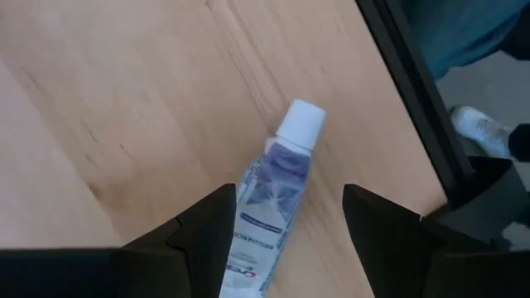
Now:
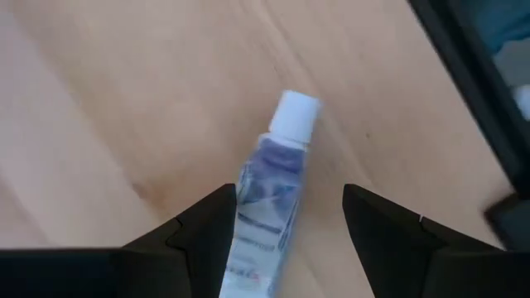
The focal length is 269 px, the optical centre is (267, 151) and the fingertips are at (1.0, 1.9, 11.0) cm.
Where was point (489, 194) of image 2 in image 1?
[427, 204]
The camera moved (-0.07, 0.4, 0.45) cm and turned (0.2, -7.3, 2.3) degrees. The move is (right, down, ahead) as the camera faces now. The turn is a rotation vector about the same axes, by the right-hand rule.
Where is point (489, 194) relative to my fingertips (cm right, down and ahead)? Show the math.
In image 1: (427, 204)
Lens distortion: small
Without the rotation = (427, 204) rotated by (-0.2, 7.3, -2.3) degrees = (480, 202)
Parallax in x = 480 - 489 = -9 px, too small to triangulate
Depth ≈ 12.6 cm
Right of the camera = (x - centre x) · depth / focal length = (489 - 267) · 12.6 / 269 = 10.4 cm
Down from the camera = (y - centre y) · depth / focal length = (194 - 151) · 12.6 / 269 = 2.0 cm
Offset = (right, down, depth) - fingertips = (10.4, 2.0, 12.6) - (1.0, 1.9, 11.0) = (9.4, 0.1, 1.6) cm
Between the fingers? no
